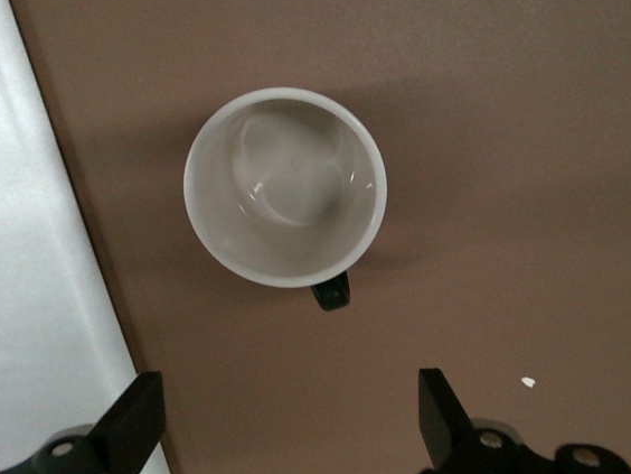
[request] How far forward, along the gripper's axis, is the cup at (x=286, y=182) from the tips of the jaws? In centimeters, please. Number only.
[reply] 13.1
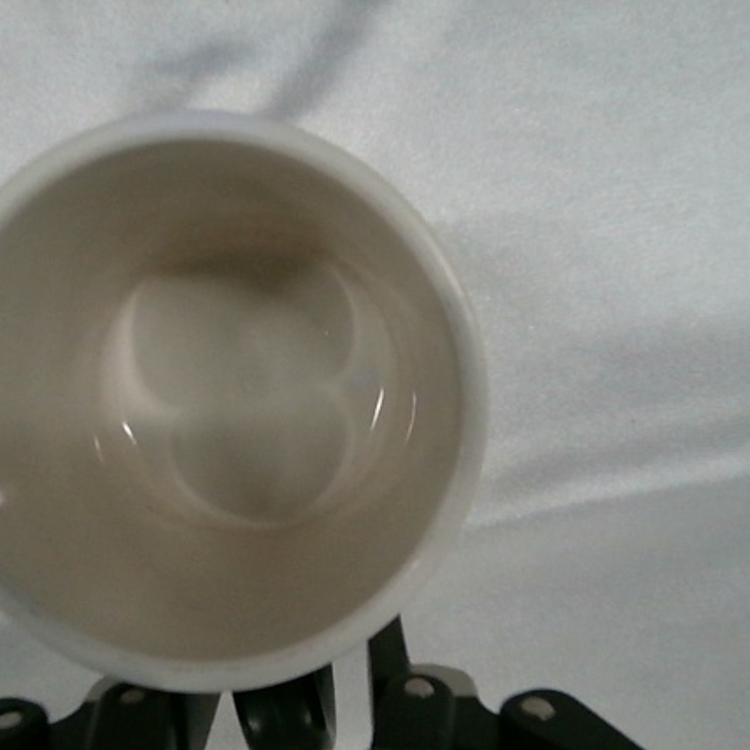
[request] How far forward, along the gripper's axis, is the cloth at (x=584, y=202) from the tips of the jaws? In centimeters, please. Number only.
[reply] 4.5
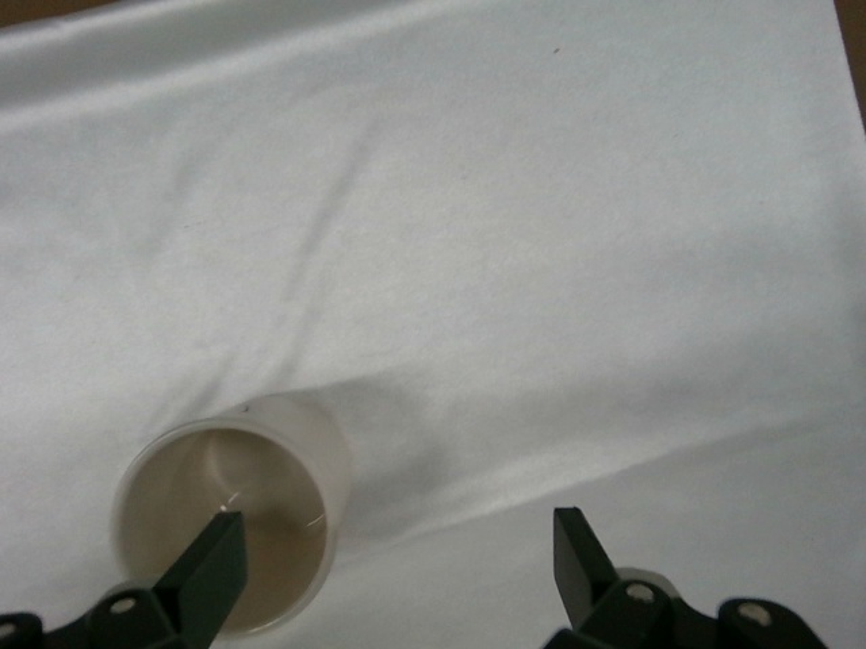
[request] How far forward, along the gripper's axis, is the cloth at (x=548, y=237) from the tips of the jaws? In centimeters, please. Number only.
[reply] 15.2
